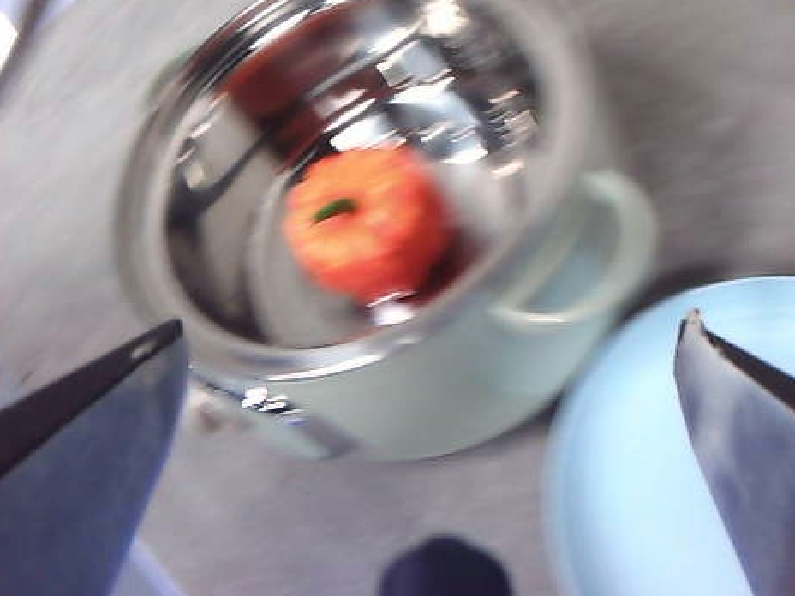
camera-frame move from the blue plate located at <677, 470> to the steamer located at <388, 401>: 12.9 cm to the left, 4.1 cm up and 3.9 cm back
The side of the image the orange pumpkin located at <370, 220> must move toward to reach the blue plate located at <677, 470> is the right.
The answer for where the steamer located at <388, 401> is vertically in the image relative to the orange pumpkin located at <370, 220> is down.
